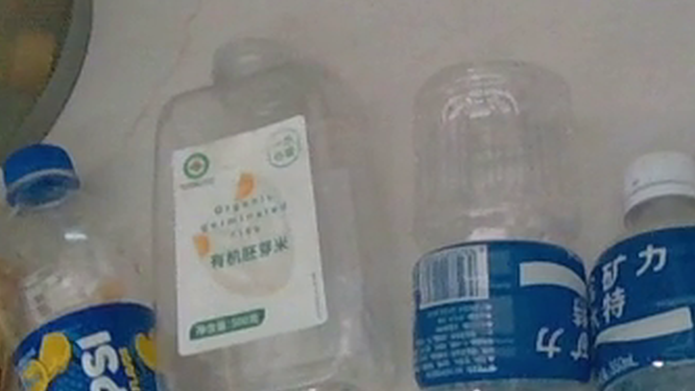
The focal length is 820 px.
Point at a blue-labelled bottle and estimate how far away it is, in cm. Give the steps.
Location: (497, 283)
Endpoints: (414, 290), (585, 290)
Size in pixels = 585 - 414 = 171 px
Real size ~ 6.0 cm
Depth = focal length * real size / size in pixels = 820 * 6.0 / 171 = 28.8 cm
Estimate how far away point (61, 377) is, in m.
0.306
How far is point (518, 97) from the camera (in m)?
0.310
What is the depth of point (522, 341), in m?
0.269
